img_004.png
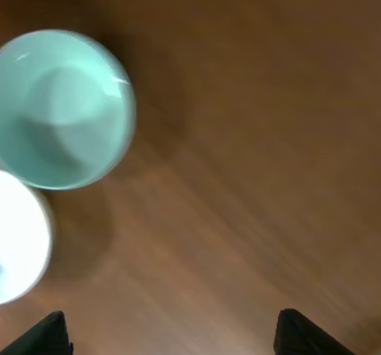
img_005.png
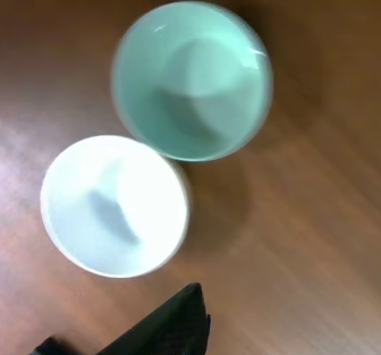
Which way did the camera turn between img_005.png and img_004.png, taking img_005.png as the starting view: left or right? right
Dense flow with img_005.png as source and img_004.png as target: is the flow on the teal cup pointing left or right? left
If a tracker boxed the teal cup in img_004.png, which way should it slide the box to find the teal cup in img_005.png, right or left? right
